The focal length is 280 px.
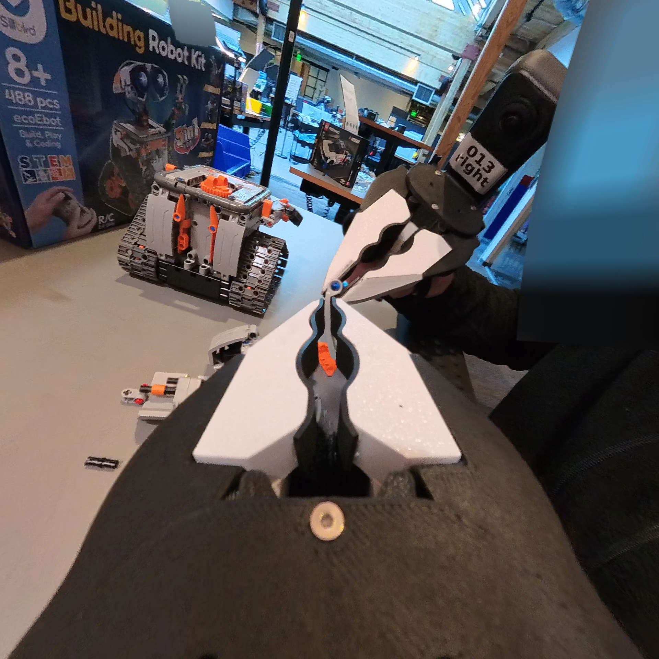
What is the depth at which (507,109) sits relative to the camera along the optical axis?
0.169 meters

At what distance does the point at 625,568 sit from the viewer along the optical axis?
15.3 centimetres

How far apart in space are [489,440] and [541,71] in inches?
7.85

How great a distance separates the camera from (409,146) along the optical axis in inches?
91.85

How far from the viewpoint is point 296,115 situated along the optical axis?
4892 mm

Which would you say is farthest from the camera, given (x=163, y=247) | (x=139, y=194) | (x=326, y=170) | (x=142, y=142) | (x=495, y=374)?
(x=495, y=374)

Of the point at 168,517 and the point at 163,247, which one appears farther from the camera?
the point at 163,247

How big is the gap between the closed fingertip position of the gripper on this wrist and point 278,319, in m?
0.192

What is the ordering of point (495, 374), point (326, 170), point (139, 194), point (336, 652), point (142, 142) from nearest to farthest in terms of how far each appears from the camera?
point (336, 652) < point (142, 142) < point (139, 194) < point (326, 170) < point (495, 374)

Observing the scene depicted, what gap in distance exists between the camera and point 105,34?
10.24 inches

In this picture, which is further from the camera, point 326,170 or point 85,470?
point 326,170

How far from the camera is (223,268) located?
0.278 metres

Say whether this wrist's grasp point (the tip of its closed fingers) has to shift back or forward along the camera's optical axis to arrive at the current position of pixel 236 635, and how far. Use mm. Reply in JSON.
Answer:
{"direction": "back", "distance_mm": 114}

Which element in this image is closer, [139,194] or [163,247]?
[163,247]

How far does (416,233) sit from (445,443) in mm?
162

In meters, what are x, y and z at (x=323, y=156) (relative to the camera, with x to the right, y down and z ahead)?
(-0.036, -1.096, 1.750)

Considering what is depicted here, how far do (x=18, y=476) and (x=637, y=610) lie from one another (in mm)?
335

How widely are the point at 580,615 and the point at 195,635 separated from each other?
0.057 m

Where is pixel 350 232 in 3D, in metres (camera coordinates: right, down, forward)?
(0.014, -0.062, 0.179)

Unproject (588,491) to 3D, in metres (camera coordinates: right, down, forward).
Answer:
(0.176, 0.110, 0.188)

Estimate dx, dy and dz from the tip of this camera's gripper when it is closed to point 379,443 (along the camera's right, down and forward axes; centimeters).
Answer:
(1.2, 4.3, -8.5)

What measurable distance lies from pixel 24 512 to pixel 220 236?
225 mm

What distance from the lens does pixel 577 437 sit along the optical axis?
0.709 feet

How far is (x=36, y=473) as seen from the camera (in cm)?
15.6

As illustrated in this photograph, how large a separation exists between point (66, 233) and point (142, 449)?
376 mm

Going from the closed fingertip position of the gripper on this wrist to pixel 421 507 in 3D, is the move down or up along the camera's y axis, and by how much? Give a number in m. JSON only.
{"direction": "down", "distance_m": 0.048}

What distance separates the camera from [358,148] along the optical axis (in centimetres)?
155.9
